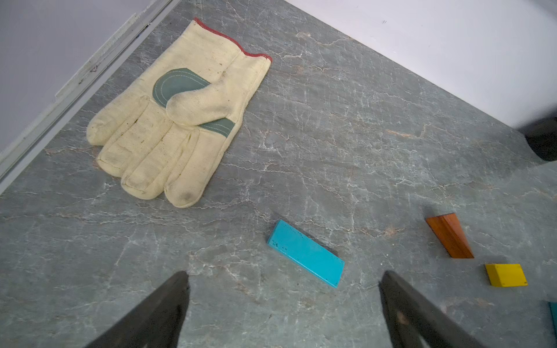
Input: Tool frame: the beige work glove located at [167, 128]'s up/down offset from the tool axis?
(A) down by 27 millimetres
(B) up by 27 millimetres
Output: B
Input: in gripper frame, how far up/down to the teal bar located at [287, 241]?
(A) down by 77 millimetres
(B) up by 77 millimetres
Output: A
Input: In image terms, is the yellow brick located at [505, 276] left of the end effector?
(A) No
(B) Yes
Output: A
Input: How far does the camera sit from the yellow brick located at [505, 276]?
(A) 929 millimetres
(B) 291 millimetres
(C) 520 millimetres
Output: B
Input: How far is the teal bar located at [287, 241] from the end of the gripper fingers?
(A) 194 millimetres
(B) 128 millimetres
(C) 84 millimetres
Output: B
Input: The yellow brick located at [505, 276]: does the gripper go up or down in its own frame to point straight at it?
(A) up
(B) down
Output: B
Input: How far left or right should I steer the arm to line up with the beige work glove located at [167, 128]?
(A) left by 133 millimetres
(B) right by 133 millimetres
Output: A
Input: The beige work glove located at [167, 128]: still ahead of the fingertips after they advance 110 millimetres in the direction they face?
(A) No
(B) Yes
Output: B
